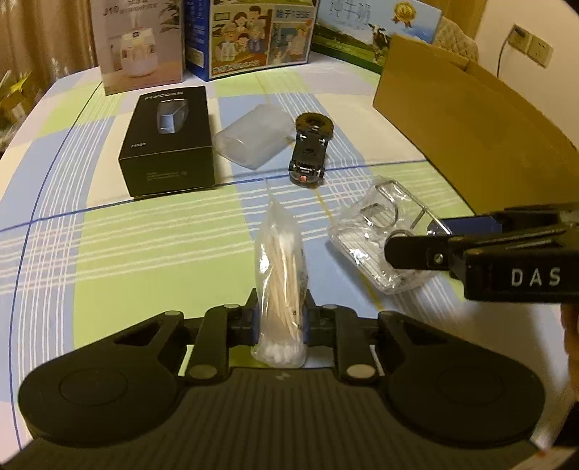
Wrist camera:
- distance camera to the cotton-swab bag at <281, 289> (millimeters): 131
- depth to the spot at pixel <414, 298> (millimeters): 187
- the spot at pixel <147, 94> to the cotton-swab bag at <281, 289> dist (millimeters): 262
- depth at the spot at pixel <422, 248> (millimeters): 125
- viewer distance to the spot at pixel <220, 96> (millimeters): 338
- the spot at pixel <417, 134> camera range (millimeters): 312
